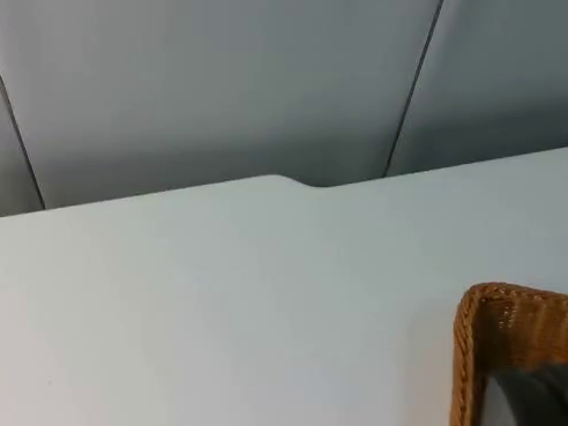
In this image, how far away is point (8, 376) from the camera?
2.019ft

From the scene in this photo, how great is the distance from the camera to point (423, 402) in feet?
2.045

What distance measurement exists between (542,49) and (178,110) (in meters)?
0.386

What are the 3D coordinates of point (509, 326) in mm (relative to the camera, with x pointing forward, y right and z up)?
(638, 201, -101)

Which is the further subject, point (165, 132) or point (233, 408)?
point (165, 132)

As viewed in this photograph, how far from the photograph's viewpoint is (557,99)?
0.828 meters

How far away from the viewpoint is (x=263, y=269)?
0.698 m

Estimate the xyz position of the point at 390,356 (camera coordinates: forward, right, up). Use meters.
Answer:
(0.649, 0.097, -0.131)

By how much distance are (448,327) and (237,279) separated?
0.674ft

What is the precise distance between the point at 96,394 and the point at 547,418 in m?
0.564

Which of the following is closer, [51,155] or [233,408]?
[233,408]

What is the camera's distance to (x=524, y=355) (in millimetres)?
649

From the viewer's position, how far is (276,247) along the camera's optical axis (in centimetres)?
71.6

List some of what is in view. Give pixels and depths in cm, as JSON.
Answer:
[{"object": "basket", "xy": [544, 322], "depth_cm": 63.0}]

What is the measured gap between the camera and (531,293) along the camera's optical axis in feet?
2.046

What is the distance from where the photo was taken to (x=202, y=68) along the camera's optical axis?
0.672 metres
